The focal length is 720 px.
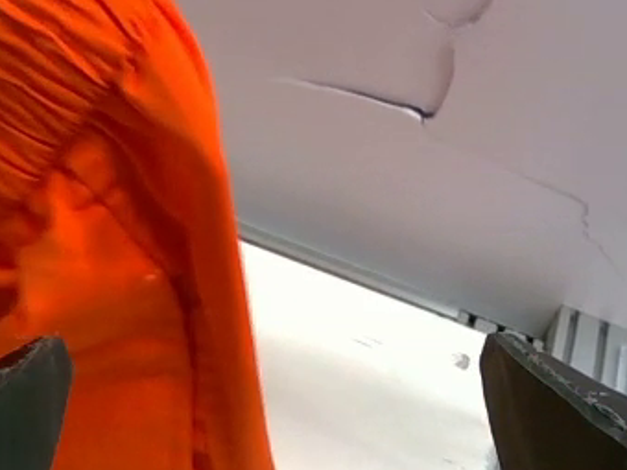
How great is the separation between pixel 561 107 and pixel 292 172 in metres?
0.281

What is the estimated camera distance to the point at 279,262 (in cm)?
74.4

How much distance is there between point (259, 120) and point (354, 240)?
166mm

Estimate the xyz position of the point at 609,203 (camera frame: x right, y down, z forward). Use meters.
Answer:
(0.267, -0.028, 0.662)

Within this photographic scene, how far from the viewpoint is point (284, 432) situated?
0.595 metres

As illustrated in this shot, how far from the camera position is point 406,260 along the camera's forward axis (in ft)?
2.565

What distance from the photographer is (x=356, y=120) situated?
0.713 meters

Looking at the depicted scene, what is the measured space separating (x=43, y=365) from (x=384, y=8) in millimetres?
563

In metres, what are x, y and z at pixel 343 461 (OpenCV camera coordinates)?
(0.024, 0.185, 0.582)

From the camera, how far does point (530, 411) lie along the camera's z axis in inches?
4.82

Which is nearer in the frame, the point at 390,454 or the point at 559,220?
the point at 390,454

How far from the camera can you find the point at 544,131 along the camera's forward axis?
0.645 m

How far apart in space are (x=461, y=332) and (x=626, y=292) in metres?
0.165

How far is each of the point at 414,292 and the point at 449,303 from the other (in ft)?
0.129

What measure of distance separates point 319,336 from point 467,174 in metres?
0.210

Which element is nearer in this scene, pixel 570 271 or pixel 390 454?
pixel 390 454

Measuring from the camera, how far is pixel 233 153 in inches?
31.07

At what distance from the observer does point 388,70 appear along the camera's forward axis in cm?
66.9

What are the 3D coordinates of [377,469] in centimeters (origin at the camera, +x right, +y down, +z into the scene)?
(5.1, 19.1, 58.1)

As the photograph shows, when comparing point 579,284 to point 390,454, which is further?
point 579,284

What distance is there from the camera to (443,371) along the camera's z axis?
2.190 ft
